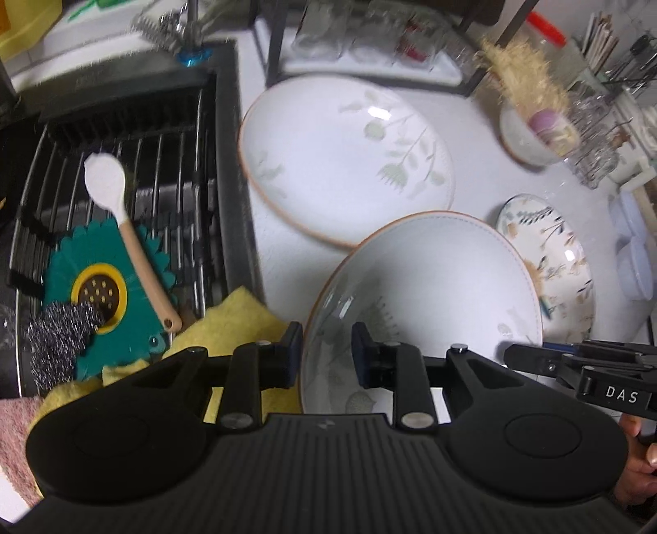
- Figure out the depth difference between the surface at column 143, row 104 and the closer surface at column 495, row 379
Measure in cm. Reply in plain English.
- Roughly 18.9 cm.
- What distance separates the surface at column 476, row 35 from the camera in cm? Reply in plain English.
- About 30.9 cm from the camera.
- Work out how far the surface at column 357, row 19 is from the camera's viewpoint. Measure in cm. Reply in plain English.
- Depth: 29.0 cm.
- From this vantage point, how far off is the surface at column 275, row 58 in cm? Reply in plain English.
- The depth is 25.2 cm.
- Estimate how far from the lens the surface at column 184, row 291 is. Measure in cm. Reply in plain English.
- It's roughly 27.3 cm from the lens.
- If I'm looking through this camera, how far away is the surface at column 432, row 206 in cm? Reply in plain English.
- Close to 24.9 cm.
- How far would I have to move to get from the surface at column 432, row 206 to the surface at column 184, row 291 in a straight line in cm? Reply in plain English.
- The distance is about 24.0 cm.
